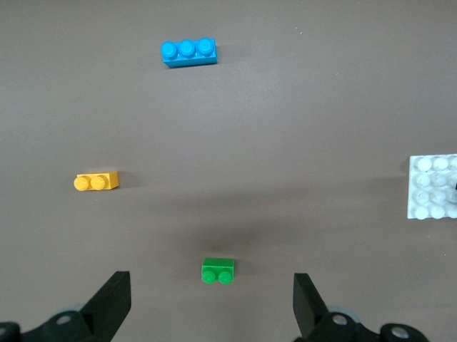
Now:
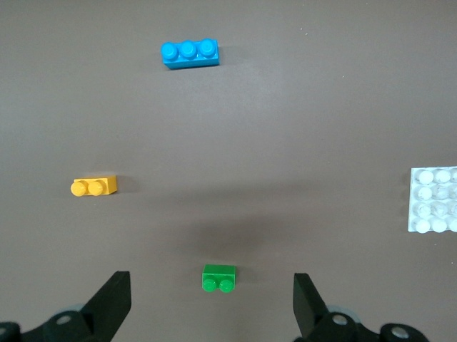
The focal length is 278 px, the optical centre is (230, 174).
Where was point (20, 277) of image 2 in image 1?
[24, 271]
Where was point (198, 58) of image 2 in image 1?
[196, 56]
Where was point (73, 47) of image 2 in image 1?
[76, 47]
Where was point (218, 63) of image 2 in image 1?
[216, 62]
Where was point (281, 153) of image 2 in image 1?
[278, 148]
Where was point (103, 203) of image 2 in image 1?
[106, 197]
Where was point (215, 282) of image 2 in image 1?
[214, 274]
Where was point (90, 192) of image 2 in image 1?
[92, 187]
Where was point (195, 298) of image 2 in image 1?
[195, 290]
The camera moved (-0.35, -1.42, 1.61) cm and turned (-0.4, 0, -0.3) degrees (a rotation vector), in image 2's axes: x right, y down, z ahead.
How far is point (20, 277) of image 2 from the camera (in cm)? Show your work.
Match in image 1: (24, 271)
Lens distortion: small
Without the rotation = (24, 271) rotated by (0.4, 0, 0.3) degrees = (24, 268)
Disparity in y = 268 - 277 = -9 px, too small to triangulate
Estimated depth ≈ 57.6 cm
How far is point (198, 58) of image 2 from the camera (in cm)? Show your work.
Match in image 1: (196, 56)
Lens distortion: small
Without the rotation = (196, 56) rotated by (0.4, 0, 0.3) degrees = (197, 54)
Disparity in y = 54 - 58 = -4 px, too small to triangulate
Estimated depth ≈ 46.4 cm
